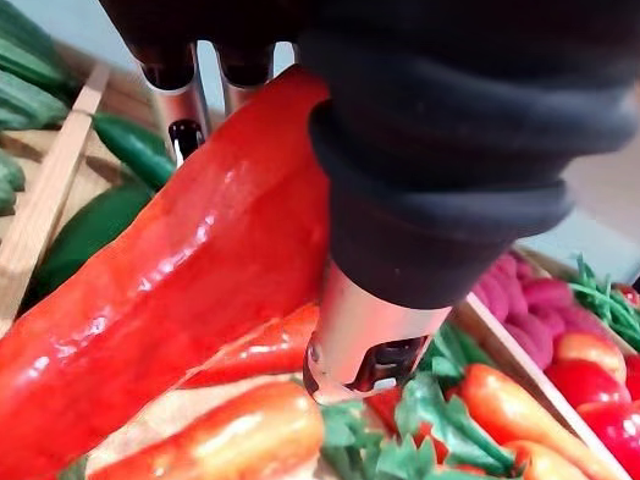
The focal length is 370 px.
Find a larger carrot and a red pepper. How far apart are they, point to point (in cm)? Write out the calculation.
Larger carrot: pixel (501, 407), depth: about 25.4 cm
Red pepper: pixel (222, 257), depth: about 8.5 cm
Gap across the image: about 19.1 cm
Depth gap = 25.4 - 8.5 = 16.9 cm
Total distance = sqrt(gap across the image^2 + depth gap^2) = sqrt(19.1^2 + 16.9^2) = 25.5 cm
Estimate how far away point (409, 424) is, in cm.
23.1
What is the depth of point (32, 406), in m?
0.086
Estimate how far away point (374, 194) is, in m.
0.061
